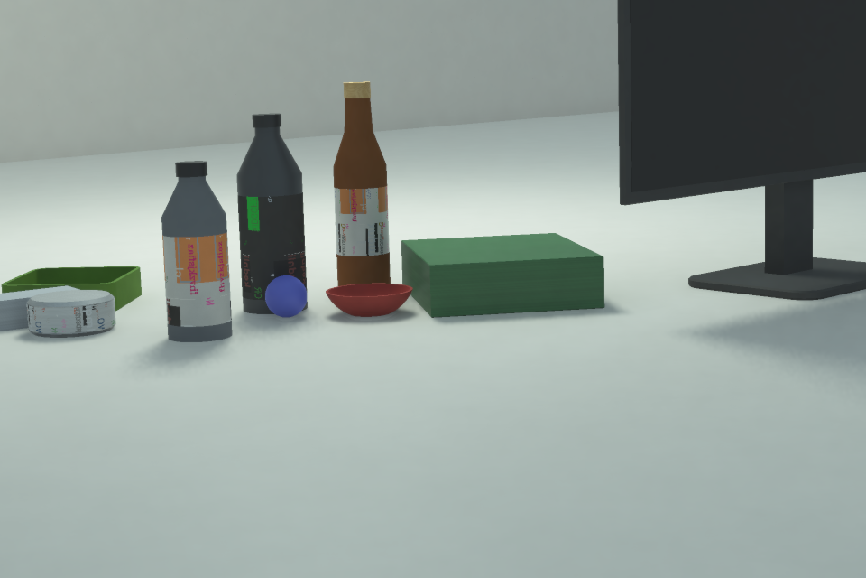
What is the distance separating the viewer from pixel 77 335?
5.022 feet

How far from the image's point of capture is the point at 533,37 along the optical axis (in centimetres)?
547.0

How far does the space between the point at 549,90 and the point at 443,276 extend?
4.06 m

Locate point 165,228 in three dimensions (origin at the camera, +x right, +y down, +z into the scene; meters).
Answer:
(-0.251, -0.057, 1.481)

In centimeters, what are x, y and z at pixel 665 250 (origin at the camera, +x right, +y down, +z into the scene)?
(29.8, -4.9, 202.3)

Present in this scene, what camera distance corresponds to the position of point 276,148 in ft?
5.31

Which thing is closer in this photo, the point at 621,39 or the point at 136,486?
the point at 136,486

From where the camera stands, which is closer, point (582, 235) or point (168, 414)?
point (168, 414)

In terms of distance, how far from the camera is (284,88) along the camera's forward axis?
4694 millimetres

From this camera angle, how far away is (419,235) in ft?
7.42

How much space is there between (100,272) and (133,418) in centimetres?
63.9

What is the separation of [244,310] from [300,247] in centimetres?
8.9

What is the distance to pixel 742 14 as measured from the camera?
161.6cm

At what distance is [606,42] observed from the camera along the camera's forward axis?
576.0cm

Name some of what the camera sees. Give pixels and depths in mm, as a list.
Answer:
- bottle (269, 214): 1613 mm

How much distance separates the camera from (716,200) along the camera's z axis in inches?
102.60

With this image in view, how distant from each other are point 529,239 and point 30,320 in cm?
54.9

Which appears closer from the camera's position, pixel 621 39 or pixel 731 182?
pixel 621 39
